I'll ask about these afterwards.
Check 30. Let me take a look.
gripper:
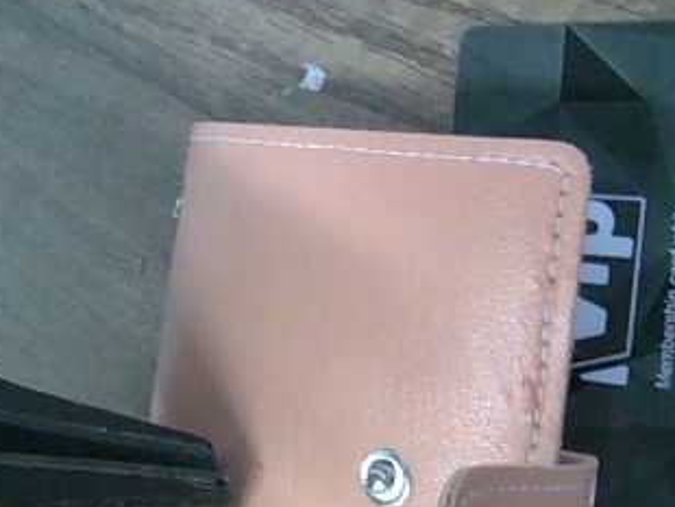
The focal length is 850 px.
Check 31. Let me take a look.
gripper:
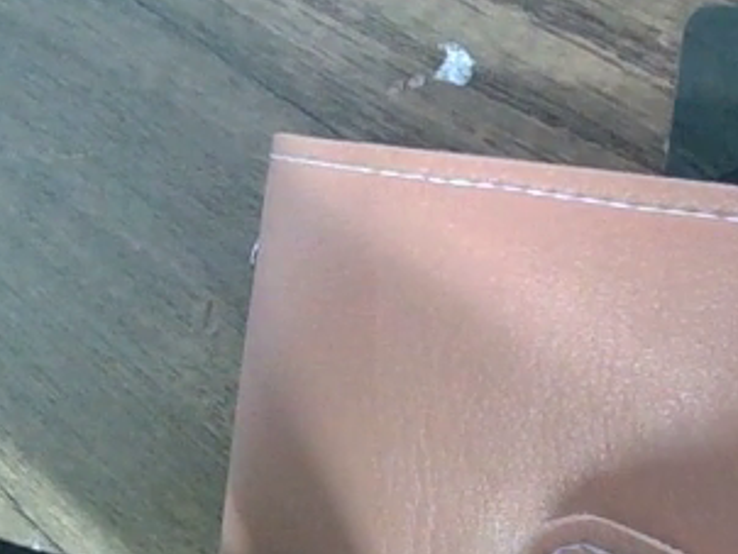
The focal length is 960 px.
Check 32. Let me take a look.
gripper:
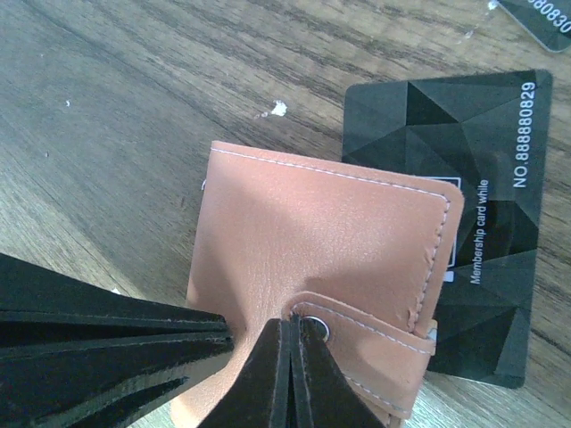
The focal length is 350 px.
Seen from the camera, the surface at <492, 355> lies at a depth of 9.6 cm.
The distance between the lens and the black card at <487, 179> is 9.4 cm.
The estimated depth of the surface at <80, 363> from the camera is 7.4 cm.
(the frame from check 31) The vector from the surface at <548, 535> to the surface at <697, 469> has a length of 1.8 cm.
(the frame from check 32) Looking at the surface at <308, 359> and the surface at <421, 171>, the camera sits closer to the surface at <308, 359>.
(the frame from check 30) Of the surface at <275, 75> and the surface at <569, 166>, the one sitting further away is the surface at <275, 75>.
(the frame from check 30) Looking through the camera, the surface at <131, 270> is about 18.3 cm away.
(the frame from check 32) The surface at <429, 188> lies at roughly 8.4 cm from the camera.
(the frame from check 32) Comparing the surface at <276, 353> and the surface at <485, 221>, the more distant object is the surface at <485, 221>.
